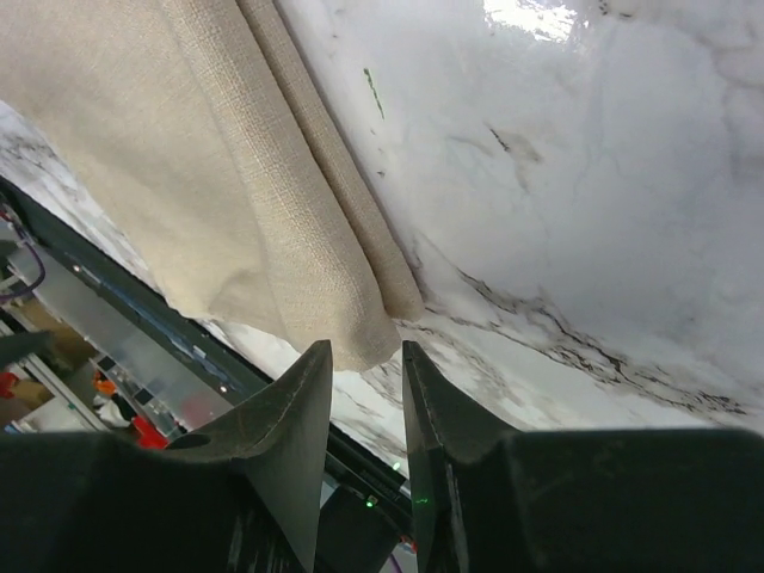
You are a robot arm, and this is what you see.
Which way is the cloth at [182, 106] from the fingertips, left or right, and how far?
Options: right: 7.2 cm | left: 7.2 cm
left: 7.2 cm
